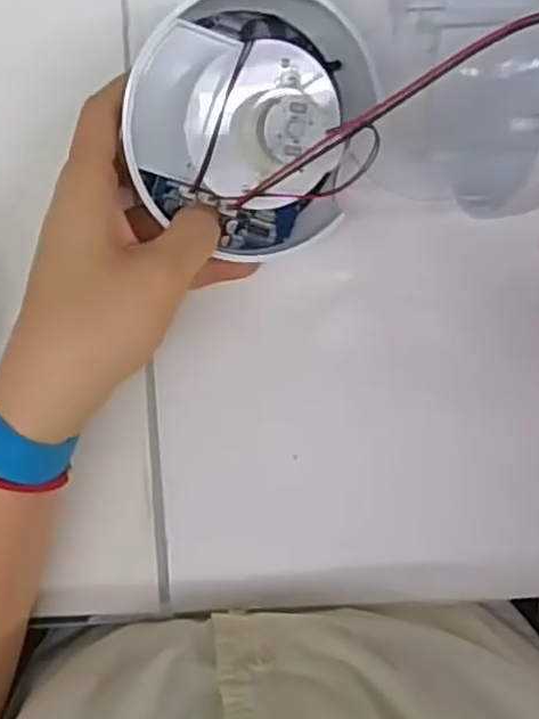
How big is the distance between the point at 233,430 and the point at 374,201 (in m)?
0.133

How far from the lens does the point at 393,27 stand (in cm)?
35.2

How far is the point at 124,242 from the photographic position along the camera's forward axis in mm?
293

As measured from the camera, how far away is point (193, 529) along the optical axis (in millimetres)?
387

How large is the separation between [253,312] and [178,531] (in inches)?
4.64

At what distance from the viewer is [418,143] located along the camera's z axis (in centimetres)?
37.0

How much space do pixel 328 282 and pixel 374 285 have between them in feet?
0.073

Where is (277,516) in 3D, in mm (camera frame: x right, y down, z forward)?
(3, 82, 398)

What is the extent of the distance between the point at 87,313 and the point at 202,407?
12.1 centimetres

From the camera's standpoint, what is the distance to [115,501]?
377mm

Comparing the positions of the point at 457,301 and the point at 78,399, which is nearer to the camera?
the point at 78,399

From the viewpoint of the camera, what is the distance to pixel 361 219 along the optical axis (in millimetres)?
387

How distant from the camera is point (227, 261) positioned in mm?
345

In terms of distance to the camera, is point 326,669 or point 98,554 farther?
point 98,554

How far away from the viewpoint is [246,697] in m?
0.274

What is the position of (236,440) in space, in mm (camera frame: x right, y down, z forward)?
(-18, 42, 397)

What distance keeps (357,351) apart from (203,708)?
19.2cm

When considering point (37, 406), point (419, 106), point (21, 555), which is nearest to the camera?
point (37, 406)

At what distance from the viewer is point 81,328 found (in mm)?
283

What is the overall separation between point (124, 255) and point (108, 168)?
0.133ft

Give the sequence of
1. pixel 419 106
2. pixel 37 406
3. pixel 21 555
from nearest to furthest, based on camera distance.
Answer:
pixel 37 406, pixel 21 555, pixel 419 106

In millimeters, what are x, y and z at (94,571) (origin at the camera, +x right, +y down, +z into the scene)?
(-90, 108, 380)

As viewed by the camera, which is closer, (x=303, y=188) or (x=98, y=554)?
(x=303, y=188)
